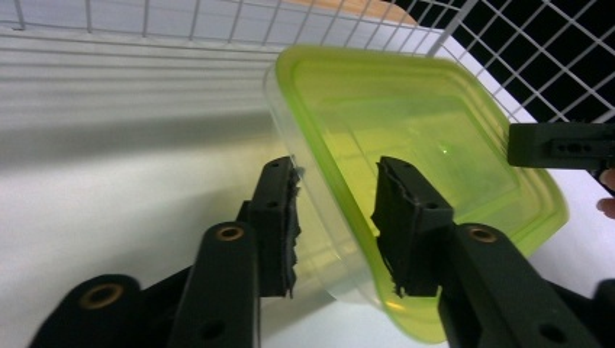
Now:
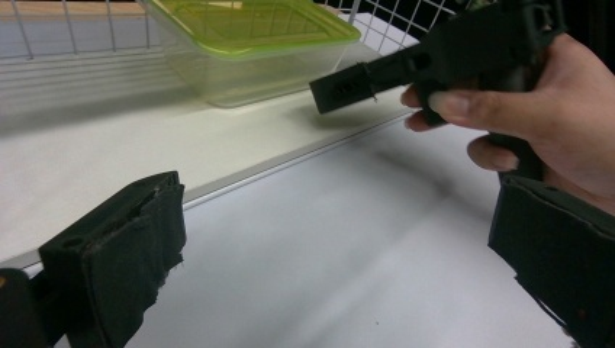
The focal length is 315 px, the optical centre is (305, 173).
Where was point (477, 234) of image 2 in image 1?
out of view
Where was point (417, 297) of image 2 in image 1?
out of view
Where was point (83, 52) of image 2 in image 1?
[101, 30]
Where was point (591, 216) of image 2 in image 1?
on the gripper
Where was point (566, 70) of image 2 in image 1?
out of view
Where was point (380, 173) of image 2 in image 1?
hidden
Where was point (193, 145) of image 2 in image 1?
hidden
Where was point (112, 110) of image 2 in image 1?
[121, 145]
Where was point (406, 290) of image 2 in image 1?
out of view
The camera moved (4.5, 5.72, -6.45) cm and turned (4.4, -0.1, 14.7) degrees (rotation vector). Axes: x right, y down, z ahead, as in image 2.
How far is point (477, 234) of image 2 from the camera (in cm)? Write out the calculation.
Match in image 1: out of view, so can't triangulate
Depth ≈ 22.1 cm
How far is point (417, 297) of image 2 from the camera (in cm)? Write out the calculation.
Match in image 1: out of view, so can't triangulate
Depth ≈ 17.1 cm
